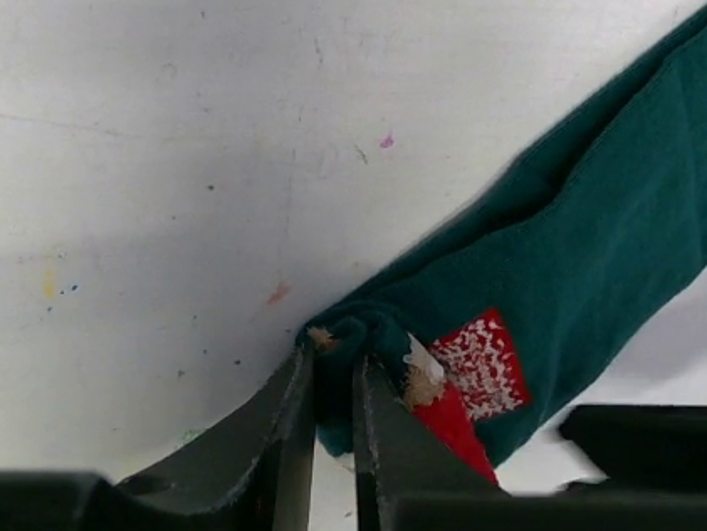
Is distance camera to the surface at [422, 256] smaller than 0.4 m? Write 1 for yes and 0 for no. 1
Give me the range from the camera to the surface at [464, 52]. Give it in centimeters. The depth of the surface at [464, 52] is 14.6 cm.
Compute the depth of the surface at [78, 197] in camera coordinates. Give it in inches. The depth of the surface at [78, 197] is 4.7 in.
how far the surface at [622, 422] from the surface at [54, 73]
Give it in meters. Going straight from the surface at [622, 422] to the surface at [54, 73] covers 0.159 m.
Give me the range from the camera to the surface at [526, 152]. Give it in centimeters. The distance from the camera to the surface at [526, 152] is 16.8 cm.
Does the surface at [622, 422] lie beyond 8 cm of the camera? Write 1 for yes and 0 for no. 1
